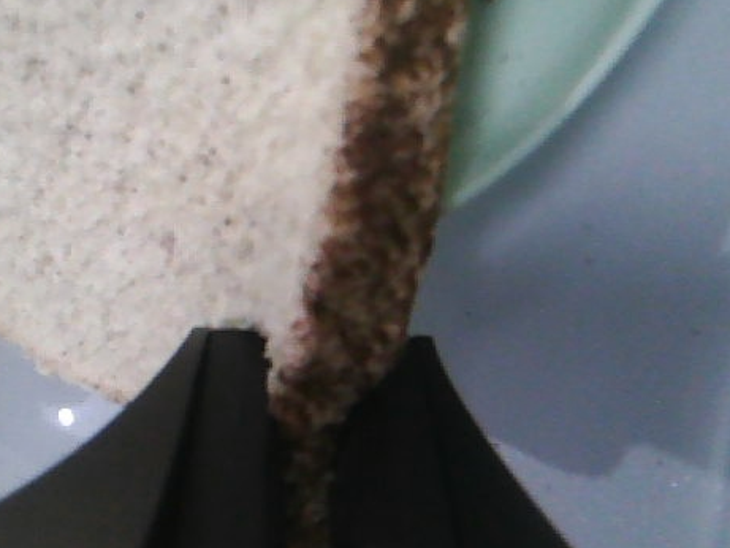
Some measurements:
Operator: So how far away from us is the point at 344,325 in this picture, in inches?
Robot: 3.7 in
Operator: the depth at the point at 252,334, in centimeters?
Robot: 10.8 cm
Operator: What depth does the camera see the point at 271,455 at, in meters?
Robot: 0.088 m
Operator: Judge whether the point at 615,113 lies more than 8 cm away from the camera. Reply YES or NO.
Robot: YES
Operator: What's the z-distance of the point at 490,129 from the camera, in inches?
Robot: 4.6 in
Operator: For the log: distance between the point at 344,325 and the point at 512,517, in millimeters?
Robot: 28 mm
